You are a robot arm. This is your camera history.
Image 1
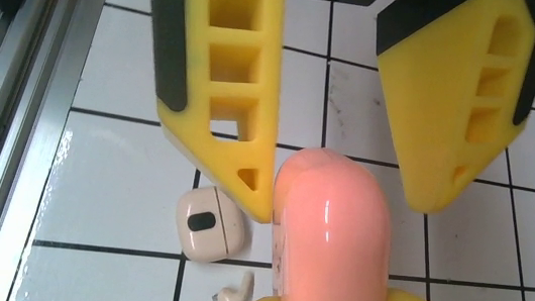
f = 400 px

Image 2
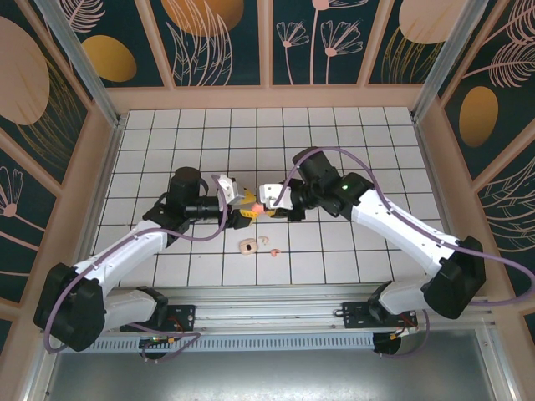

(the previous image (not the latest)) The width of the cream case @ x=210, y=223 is 1.8 inches.
